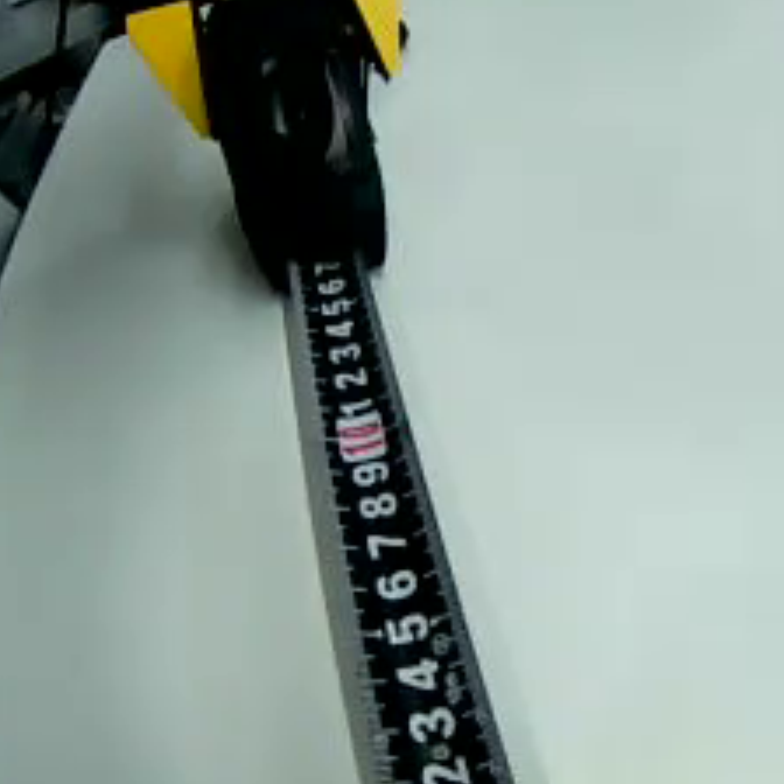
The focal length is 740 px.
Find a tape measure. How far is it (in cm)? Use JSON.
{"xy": [432, 750], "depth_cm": 12.2}
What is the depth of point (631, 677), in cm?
14.4
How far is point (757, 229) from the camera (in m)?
0.226
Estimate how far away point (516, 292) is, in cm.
21.4
